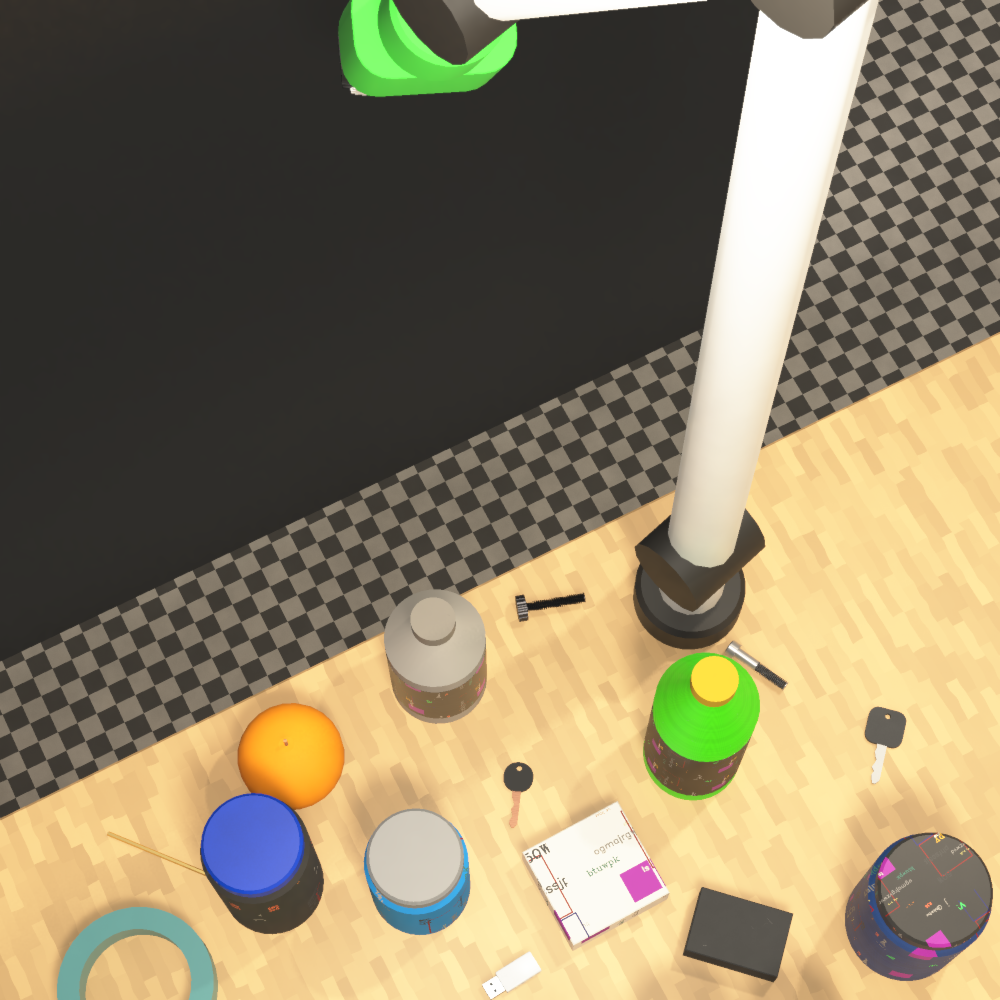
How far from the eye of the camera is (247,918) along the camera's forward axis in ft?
4.83

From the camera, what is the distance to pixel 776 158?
0.97 metres

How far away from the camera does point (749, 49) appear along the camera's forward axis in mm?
1876

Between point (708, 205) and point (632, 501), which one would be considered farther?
point (632, 501)

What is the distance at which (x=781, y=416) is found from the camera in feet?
7.78

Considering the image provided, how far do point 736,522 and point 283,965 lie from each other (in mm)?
443

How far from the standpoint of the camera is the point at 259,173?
166.6cm

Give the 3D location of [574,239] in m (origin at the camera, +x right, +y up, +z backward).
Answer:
(0.069, 0.242, -2.044)

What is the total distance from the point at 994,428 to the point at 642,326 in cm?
70.7

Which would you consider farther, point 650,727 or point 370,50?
point 650,727

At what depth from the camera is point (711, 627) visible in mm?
1568

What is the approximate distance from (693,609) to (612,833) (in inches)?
6.61

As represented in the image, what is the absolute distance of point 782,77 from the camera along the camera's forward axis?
91.2cm

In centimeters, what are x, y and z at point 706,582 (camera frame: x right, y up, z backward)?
(13.9, -5.5, -147.8)

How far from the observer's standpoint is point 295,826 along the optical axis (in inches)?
55.52

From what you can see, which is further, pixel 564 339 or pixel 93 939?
pixel 564 339

